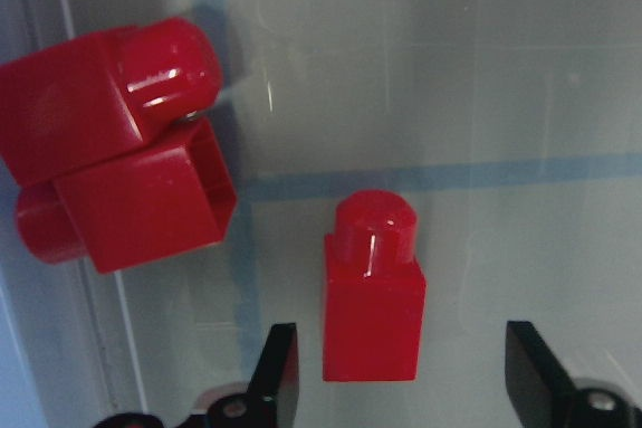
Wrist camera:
(1) pointing at the red block @ (x=375, y=285): required horizontal and vertical move
(Unit: meters) Positive means right and up.
Solution: [-0.008, 0.020]
(2) Estimate how far from the lens the red block @ (x=375, y=285) is. (Unit: meters)
Solution: 0.157
